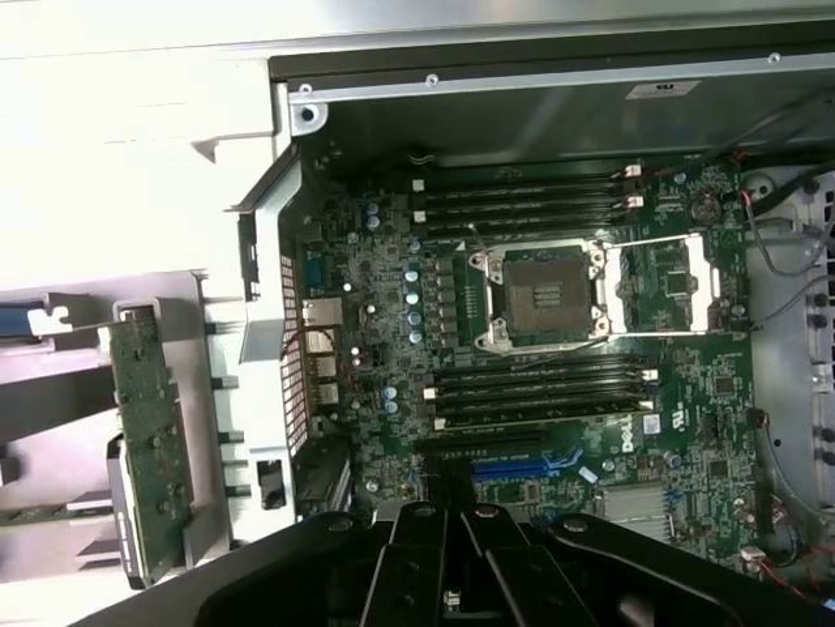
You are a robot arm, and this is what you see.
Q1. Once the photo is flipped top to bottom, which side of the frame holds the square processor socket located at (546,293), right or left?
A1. right

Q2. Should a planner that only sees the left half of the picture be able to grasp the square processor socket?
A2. no

